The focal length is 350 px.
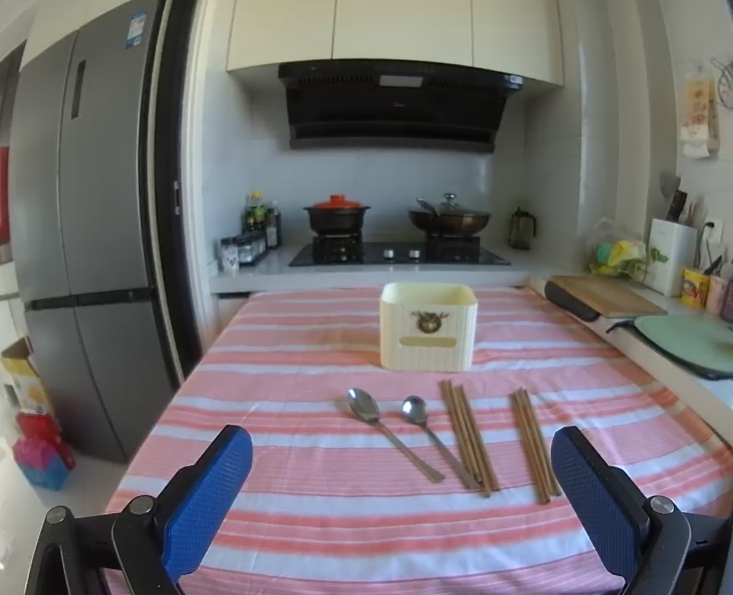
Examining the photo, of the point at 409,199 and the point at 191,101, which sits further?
the point at 409,199

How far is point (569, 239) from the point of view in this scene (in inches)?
45.80

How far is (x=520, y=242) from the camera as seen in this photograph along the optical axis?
59.21 inches

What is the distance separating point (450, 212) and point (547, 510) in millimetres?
1070

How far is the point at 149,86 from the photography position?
0.795m

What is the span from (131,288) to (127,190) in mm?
313

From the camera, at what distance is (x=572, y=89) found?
3.319 ft

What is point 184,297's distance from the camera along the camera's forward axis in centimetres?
98.7

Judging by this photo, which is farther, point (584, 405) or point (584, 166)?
point (584, 166)

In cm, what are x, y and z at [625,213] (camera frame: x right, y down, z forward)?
(93.9, -33.6, 102.8)

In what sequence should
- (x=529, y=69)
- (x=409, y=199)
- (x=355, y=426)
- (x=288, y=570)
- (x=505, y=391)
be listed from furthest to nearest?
1. (x=409, y=199)
2. (x=529, y=69)
3. (x=505, y=391)
4. (x=355, y=426)
5. (x=288, y=570)

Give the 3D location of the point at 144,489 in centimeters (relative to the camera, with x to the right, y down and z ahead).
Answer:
(-27.7, 22.1, 32.2)

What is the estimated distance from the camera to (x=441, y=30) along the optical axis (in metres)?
1.000

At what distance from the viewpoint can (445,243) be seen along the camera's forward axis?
1.287 metres

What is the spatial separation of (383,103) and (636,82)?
99.0 centimetres

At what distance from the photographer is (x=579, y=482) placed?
7.6cm

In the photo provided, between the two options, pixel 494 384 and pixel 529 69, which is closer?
pixel 494 384

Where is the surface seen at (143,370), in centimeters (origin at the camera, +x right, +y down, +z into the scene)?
(-79.9, 23.6, 106.3)

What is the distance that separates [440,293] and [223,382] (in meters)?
0.433

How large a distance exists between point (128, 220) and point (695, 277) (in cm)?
178.3

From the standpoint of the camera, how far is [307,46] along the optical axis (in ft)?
3.322

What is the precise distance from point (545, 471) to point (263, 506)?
32.8 cm

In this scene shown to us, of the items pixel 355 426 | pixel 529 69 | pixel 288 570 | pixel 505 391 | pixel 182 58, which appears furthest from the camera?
pixel 529 69
